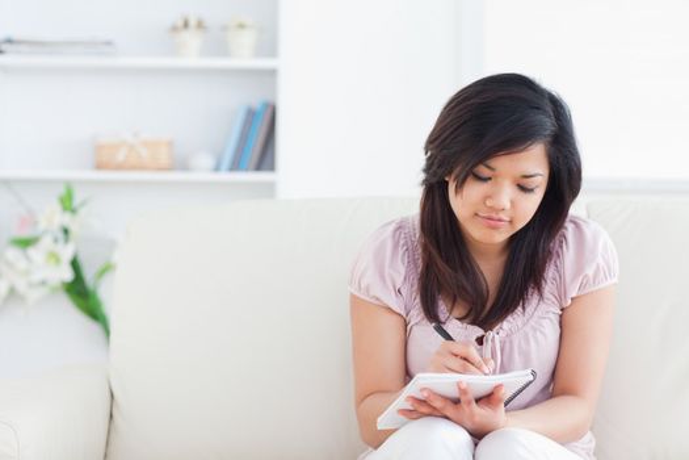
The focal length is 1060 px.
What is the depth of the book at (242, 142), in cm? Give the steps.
Edges: (251, 107), (235, 170)
Actual span ≈ 21.5 cm
Span in pixels = sqrt((251 - 235)^2 + (170 - 107)^2) = 65 px
Depth = focal length * actual span / span in pixels = 1060 * 21.5 / 65 = 350.6 cm
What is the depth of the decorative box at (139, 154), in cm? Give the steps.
Edges: (94, 153), (174, 154)
Actual span ≈ 26.2 cm
Span in pixels = sqrt((174 - 94)^2 + (154 - 153)^2) = 80 px
Depth = focal length * actual span / span in pixels = 1060 * 26.2 / 80 = 347.1 cm
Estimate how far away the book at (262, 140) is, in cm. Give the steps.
Edges: (272, 102), (254, 171)
Actual span ≈ 23.5 cm
Span in pixels = sqrt((272 - 254)^2 + (171 - 102)^2) = 71 px
Depth = focal length * actual span / span in pixels = 1060 * 23.5 / 71 = 350.8 cm
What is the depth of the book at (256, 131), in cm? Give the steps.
Edges: (267, 101), (245, 170)
Actual span ≈ 24.0 cm
Span in pixels = sqrt((267 - 245)^2 + (170 - 101)^2) = 72 px
Depth = focal length * actual span / span in pixels = 1060 * 24.0 / 72 = 353.3 cm
